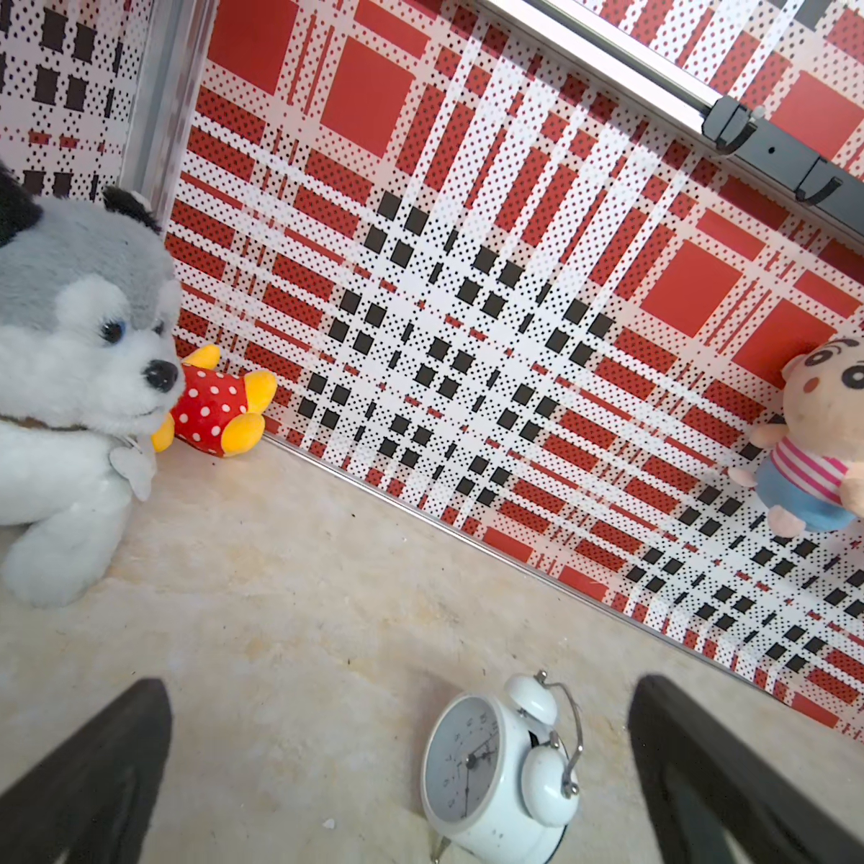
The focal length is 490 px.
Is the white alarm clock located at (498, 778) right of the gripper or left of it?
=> From what I can see, right.
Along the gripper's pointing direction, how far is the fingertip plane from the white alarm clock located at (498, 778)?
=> About 90 mm, forward only.
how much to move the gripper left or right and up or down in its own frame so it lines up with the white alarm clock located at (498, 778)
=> The gripper should go 54 mm to the right and 187 mm down.
